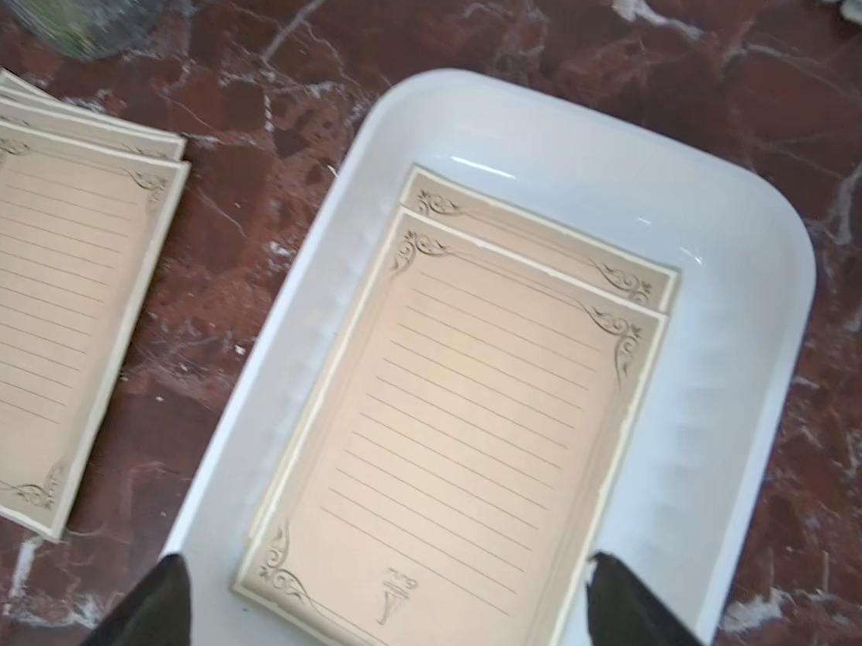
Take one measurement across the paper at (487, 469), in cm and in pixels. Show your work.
True span ~ 18.9 cm
Opposite edges: (310, 402), (599, 512)
Span in the image = sqrt((599 - 310)**2 + (512 - 402)**2) = 309 px
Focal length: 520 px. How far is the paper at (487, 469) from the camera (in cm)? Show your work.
Depth = focal length * true span / span in the image = 520 * 18.9 / 309 = 31.8 cm
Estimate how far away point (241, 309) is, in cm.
37.3
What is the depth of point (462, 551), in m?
0.316
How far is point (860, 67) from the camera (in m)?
0.351
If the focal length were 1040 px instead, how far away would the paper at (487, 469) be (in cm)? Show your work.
Depth = focal length * true span / span in the image = 1040 * 18.9 / 309 = 63.6 cm
